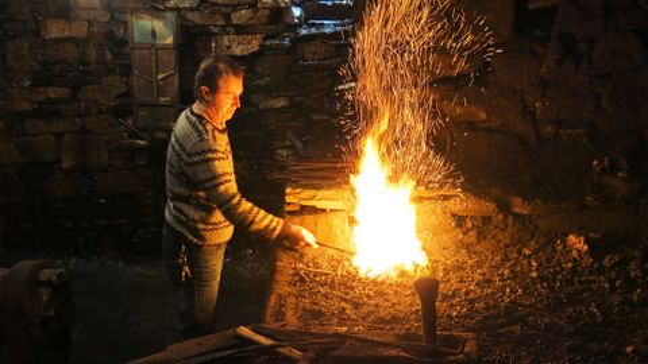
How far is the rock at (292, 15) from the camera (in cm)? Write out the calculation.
Edge pixels: (281, 15), (303, 15)
Actual span: about 26.0 cm
Apparent span = 303 - 281 = 22 px
Focal length: about 580 px
Depth = focal length * actual span / apparent span = 580 * 26.0 / 22 = 685.5 cm
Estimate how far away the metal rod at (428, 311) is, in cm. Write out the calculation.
Edge pixels: (426, 276), (426, 345)
Actual span: about 38.2 cm
Apparent span = 345 - 276 = 69 px
Depth = focal length * actual span / apparent span = 580 * 38.2 / 69 = 321.1 cm
